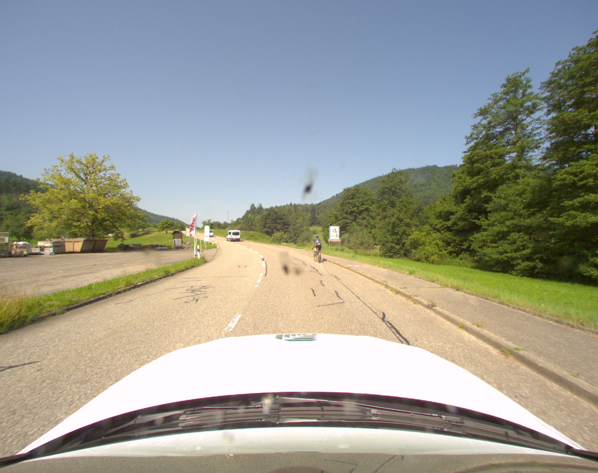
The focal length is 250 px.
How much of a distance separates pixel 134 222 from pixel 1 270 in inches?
745

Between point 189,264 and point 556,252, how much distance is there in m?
30.0

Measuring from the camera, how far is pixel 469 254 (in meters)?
34.7

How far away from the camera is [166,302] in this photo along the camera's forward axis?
6380mm

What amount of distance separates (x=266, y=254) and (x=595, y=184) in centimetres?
2572

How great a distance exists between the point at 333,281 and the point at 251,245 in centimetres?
3378

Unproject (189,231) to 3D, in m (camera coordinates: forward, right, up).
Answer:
(43.53, -18.99, 0.88)

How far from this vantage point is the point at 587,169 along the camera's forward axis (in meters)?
16.8

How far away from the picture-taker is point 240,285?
8.57 m

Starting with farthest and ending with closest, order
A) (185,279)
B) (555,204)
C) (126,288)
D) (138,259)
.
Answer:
(555,204) → (138,259) → (185,279) → (126,288)

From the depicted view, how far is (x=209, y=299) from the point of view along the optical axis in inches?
259

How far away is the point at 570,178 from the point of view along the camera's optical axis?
17255 millimetres

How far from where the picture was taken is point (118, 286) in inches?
310

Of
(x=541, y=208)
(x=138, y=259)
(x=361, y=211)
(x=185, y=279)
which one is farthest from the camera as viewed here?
(x=361, y=211)

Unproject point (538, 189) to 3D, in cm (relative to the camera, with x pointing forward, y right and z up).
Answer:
(2356, 2175, 420)

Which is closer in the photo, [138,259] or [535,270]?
[138,259]

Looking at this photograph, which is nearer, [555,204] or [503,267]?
[555,204]

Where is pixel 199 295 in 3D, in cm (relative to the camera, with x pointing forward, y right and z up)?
(713, -283, -165)

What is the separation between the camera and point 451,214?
39.4 meters

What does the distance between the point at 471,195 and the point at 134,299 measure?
4358cm

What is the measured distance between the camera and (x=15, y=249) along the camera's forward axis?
1921 cm

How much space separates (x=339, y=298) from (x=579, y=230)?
23317 mm

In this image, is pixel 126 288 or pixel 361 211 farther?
pixel 361 211
